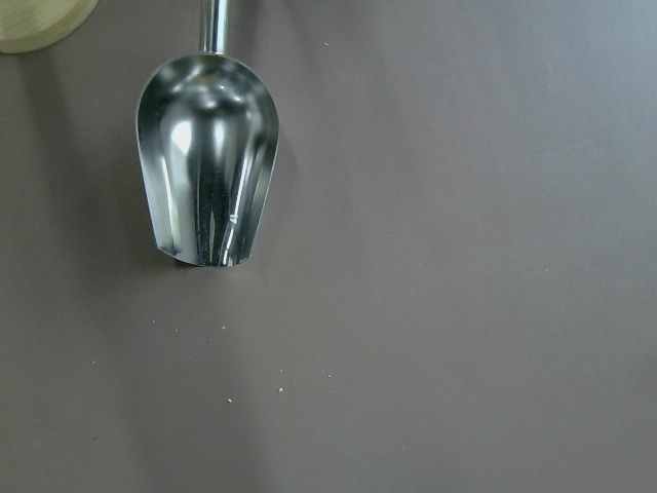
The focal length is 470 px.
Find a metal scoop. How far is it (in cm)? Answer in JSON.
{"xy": [206, 112], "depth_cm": 33.1}
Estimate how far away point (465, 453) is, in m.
0.366
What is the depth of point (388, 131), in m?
0.365
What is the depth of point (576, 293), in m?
0.367
